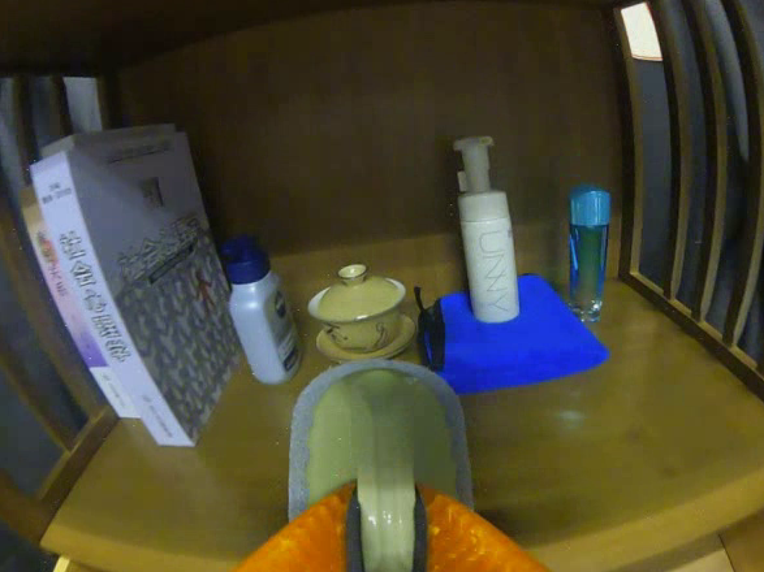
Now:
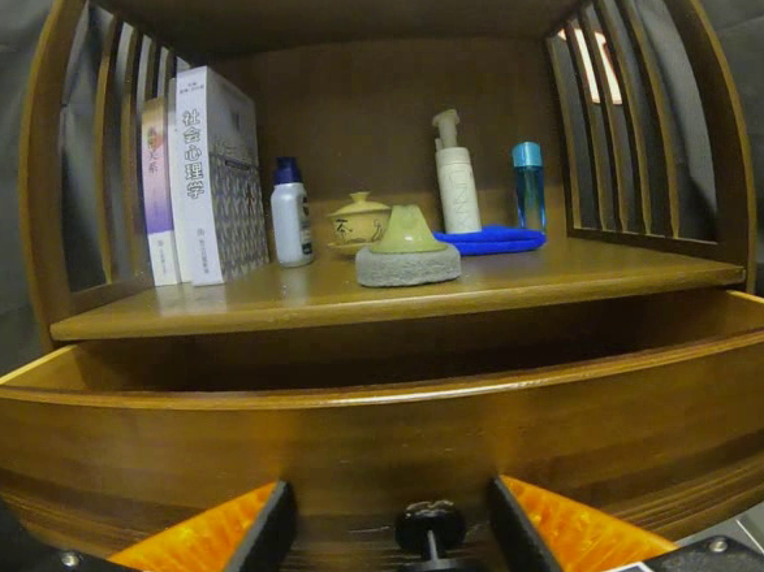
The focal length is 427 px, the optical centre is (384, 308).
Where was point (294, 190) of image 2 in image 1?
[261, 291]
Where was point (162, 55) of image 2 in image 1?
[33, 96]
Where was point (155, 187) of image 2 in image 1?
[73, 315]
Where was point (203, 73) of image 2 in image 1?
[64, 162]
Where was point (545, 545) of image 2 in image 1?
on the gripper
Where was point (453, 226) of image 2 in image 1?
[484, 308]
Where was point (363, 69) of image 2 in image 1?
[344, 55]
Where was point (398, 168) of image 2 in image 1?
[406, 202]
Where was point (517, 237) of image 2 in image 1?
[572, 352]
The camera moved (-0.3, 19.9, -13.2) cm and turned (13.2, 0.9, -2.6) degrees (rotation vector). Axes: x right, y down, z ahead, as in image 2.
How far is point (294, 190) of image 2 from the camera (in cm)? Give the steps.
In image 1: (261, 291)
Lens distortion: too large to triangulate
Estimated depth ≈ 43.2 cm
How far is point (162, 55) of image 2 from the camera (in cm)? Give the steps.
In image 1: (33, 96)
Lens distortion: too large to triangulate
Estimated depth ≈ 38.6 cm
